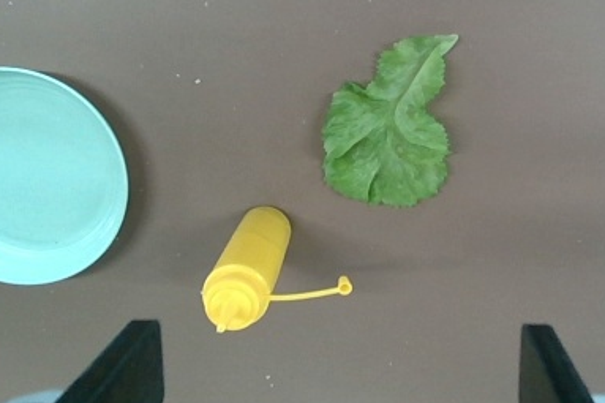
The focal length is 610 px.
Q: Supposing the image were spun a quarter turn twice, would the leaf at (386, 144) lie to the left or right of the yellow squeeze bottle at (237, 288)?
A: Left
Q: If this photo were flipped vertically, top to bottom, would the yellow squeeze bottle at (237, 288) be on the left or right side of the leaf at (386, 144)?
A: Left
